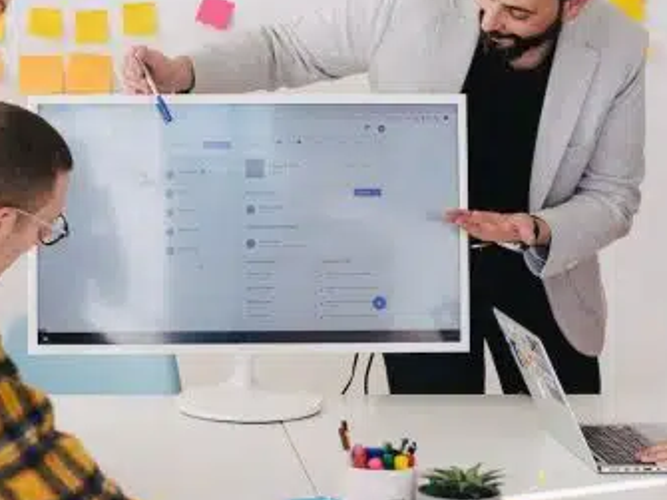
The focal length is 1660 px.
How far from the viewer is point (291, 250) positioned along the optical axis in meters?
2.36

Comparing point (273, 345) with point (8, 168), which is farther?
point (273, 345)

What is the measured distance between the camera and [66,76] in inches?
149

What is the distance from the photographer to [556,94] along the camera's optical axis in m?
2.69

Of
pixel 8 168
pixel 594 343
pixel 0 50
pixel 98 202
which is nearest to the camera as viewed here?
pixel 8 168

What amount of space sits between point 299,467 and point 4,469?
0.97 metres

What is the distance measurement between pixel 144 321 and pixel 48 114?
0.32m

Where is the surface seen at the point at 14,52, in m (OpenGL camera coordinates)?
(-0.73, 0.45, -3.77)

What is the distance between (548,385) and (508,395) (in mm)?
459

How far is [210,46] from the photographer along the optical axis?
2.83m

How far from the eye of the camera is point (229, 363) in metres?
3.89

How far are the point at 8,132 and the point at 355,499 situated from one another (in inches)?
24.6

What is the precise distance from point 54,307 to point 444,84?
79cm

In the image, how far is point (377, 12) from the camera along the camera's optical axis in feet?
9.35

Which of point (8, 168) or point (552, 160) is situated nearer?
point (8, 168)

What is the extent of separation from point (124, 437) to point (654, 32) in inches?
80.2

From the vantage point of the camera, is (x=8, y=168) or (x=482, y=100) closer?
(x=8, y=168)

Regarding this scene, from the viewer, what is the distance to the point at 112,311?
234 centimetres

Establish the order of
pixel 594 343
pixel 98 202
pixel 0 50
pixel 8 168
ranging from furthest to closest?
pixel 0 50
pixel 594 343
pixel 98 202
pixel 8 168

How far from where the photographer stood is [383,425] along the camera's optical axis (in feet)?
7.70

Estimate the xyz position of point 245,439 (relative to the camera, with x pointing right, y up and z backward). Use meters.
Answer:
(-0.12, -0.26, -2.25)

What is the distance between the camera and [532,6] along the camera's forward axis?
102 inches

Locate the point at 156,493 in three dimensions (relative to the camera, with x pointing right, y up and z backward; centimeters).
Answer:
(-21, -28, -194)
